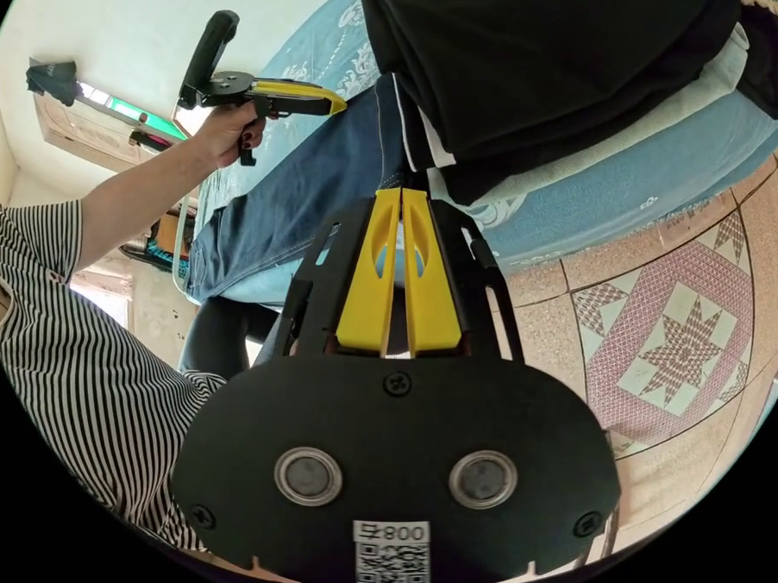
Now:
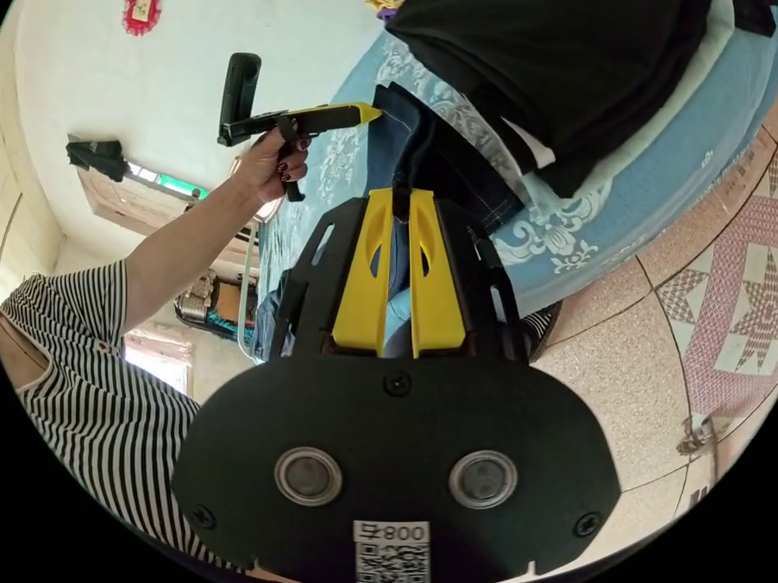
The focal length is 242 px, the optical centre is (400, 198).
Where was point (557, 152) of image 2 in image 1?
[459, 156]
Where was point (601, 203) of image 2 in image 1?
[509, 213]
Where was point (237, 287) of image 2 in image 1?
[175, 217]
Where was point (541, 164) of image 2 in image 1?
[438, 164]
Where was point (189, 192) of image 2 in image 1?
[136, 117]
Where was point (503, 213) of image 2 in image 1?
hidden
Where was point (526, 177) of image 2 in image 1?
[431, 170]
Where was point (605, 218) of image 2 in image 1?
[512, 229]
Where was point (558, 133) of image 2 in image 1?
[466, 137]
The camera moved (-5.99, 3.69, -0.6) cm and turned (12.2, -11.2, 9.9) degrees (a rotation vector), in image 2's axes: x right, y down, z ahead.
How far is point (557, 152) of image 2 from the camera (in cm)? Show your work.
Same point in image 1: (459, 156)
Lens distortion: too large to triangulate
Depth ~ 19.2 cm
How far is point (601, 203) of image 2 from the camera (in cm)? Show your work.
Same point in image 1: (509, 213)
Lens distortion: too large to triangulate
Depth ~ 22.7 cm
